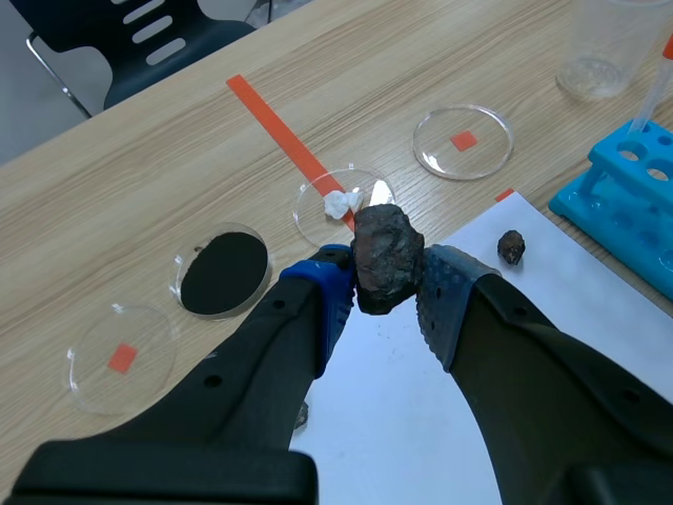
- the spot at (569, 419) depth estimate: 7.7 centimetres
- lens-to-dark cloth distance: not in frame
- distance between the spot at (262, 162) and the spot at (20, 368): 27.2 centimetres
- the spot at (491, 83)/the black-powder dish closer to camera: the black-powder dish
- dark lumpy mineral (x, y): (385, 258)
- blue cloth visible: no
